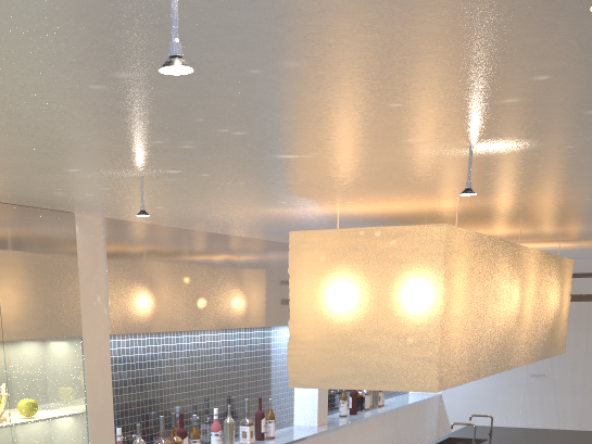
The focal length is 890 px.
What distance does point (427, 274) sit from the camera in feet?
8.23

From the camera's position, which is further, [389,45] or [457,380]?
[457,380]

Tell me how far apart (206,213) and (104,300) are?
15.8 inches

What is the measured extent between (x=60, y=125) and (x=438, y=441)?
10.2 feet

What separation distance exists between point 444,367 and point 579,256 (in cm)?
328

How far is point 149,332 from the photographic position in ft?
10.8

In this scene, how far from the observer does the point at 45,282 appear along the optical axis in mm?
2581

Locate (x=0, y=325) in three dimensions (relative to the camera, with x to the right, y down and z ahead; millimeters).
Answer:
(-763, 238, 2393)

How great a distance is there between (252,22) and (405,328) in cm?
160

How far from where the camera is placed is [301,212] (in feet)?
9.27

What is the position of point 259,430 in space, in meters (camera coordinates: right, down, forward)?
(-0.15, 0.83, 3.89)

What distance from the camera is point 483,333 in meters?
2.95

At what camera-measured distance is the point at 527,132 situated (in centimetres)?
164

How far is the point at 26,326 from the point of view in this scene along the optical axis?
8.16ft

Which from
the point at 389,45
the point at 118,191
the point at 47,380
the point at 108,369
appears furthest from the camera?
the point at 108,369

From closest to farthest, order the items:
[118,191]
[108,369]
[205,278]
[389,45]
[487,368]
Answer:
[389,45] → [118,191] → [108,369] → [487,368] → [205,278]

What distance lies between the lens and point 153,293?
310cm

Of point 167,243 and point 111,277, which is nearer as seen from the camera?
point 111,277

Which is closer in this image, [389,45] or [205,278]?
[389,45]

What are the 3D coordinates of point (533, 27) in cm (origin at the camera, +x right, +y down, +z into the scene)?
(23, -17, 107)

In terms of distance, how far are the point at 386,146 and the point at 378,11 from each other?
75cm

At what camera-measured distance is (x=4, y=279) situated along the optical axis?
243cm

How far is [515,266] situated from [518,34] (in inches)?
91.5
